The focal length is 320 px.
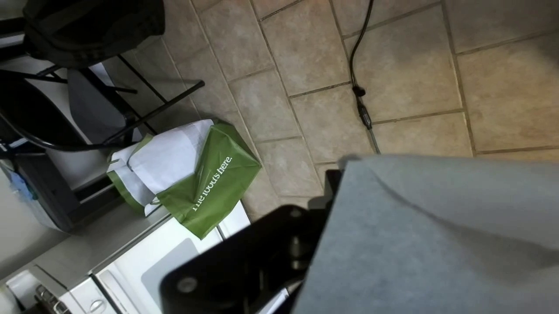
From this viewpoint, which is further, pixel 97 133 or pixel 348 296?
pixel 97 133

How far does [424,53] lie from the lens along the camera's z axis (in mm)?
933

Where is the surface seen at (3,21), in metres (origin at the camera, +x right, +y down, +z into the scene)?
(-1.168, -0.575, 1.346)

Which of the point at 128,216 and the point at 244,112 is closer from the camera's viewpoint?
the point at 244,112

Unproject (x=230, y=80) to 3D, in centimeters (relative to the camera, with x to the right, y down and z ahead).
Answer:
(-23.1, -35.5, 144.8)

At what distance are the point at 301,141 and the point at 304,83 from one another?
26.7 cm

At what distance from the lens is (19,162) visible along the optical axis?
1.320m

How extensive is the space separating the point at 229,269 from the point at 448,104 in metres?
1.033

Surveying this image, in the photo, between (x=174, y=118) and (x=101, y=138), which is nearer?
(x=101, y=138)

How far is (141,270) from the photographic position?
1373 mm

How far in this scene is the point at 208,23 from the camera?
53.75 inches

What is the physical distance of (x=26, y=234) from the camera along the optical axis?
169.7 centimetres

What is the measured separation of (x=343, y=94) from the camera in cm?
115.4

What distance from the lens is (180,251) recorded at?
1.521m

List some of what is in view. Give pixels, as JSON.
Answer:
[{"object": "cable", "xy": [362, 111]}, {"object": "paper towel sheet", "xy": [415, 244]}]

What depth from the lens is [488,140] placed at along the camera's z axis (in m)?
0.949

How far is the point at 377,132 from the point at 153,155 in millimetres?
912

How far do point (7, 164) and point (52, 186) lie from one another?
19.9 centimetres
